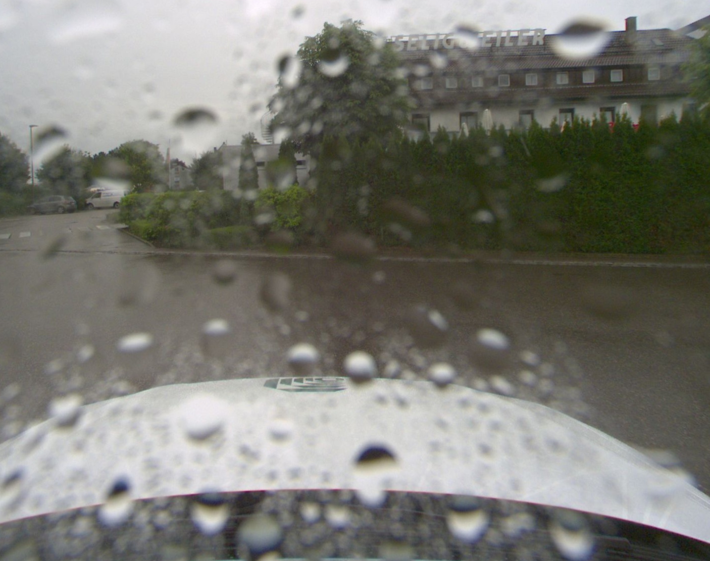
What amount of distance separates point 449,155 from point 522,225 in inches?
90.3

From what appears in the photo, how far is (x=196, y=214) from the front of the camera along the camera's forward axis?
14.2 m

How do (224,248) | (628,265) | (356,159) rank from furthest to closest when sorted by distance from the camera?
(224,248) → (356,159) → (628,265)

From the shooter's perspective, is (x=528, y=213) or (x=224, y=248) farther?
(x=224, y=248)

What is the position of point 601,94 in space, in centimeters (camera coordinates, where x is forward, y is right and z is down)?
(3219, 1582, -1192)

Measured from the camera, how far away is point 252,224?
1528 centimetres

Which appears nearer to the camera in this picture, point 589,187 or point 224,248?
point 589,187

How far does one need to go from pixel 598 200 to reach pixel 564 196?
652mm

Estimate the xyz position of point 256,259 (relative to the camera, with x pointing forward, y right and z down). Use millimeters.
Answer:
(14918, -3081, -623)

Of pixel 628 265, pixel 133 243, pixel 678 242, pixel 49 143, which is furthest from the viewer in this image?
pixel 49 143

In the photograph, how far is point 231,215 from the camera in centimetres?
1719

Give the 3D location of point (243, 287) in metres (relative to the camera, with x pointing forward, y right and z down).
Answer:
(8.20, -1.90, 0.12)

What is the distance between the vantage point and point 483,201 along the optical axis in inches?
465

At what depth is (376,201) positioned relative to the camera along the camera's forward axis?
1252 cm

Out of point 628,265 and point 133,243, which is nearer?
point 628,265

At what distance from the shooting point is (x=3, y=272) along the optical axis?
33.0 feet

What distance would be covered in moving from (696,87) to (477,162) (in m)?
6.39

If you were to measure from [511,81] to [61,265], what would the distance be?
30684 mm

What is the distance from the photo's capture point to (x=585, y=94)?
32.2 metres

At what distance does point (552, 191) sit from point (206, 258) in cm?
922

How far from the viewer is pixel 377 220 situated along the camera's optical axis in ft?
41.5

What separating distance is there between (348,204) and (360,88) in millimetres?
5352

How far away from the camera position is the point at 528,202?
11511 millimetres
